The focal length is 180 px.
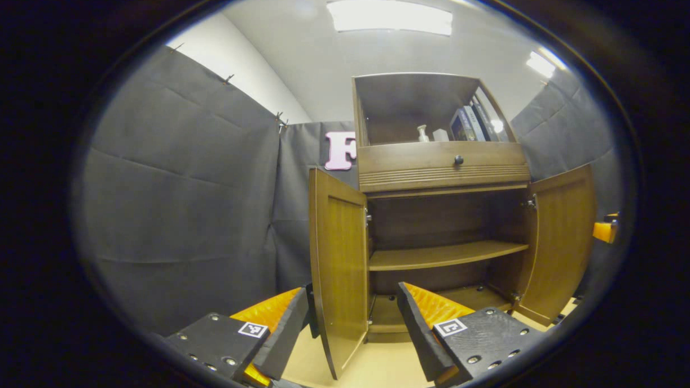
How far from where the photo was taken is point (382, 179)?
1.639 ft

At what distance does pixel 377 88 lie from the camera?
2.366ft

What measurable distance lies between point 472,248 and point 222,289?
3.732 feet

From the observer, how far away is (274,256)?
3.418 feet

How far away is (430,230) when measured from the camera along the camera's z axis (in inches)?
29.01

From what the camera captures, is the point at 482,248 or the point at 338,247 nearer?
the point at 338,247

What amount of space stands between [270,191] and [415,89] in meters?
1.130

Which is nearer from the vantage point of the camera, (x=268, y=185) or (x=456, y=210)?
(x=456, y=210)

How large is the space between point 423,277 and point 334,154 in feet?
3.457

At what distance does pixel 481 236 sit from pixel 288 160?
4.446ft

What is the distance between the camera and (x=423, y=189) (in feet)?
1.553

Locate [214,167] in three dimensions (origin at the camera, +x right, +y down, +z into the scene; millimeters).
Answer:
(-695, -166, 768)

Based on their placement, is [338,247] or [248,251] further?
[248,251]

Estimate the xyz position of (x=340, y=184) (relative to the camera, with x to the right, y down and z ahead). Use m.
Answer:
(-0.008, -0.019, 0.328)

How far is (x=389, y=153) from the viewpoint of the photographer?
518 mm

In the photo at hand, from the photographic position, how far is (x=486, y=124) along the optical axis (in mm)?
563

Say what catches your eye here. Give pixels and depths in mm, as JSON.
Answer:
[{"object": "bare wooden shelf", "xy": [440, 254], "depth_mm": 527}, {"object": "shoe cabinet", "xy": [440, 178], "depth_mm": 459}]

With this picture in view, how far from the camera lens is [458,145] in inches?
18.26
